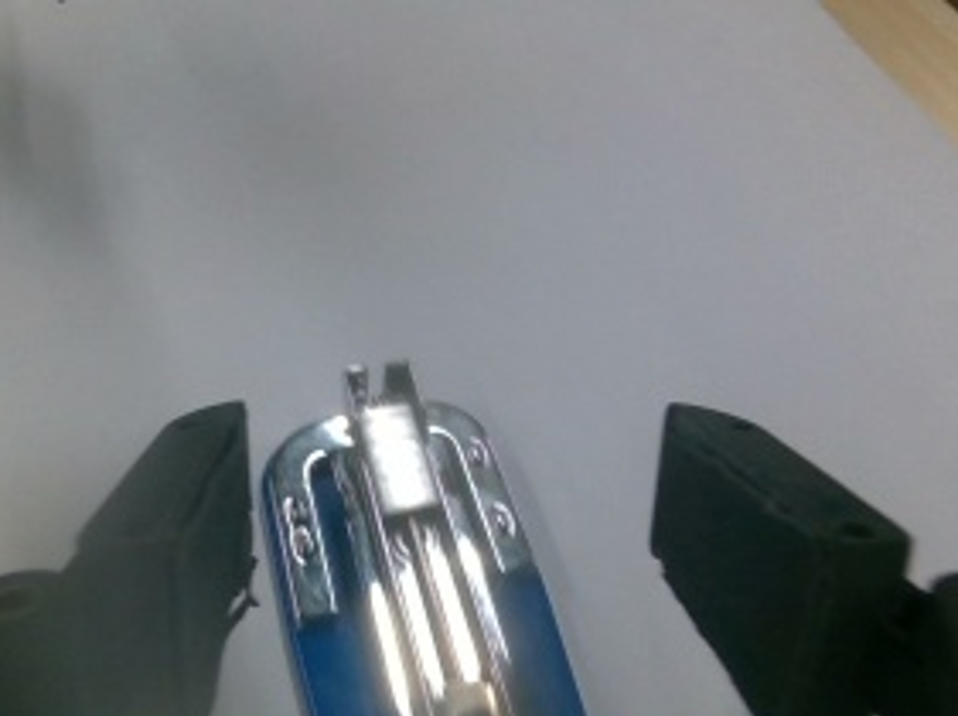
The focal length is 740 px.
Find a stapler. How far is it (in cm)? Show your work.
Location: (417, 577)
Endpoints: (288, 640), (539, 577)
Size in pixels = √((539 - 288)² + (640 - 577)²) = 259 px
True size ≈ 5.5 cm
Distance = focal length · true size / size in pixels = 740 · 5.5 / 259 = 15.7 cm
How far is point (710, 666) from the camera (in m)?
0.16
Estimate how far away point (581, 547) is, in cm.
17.9
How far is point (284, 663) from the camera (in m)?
0.16
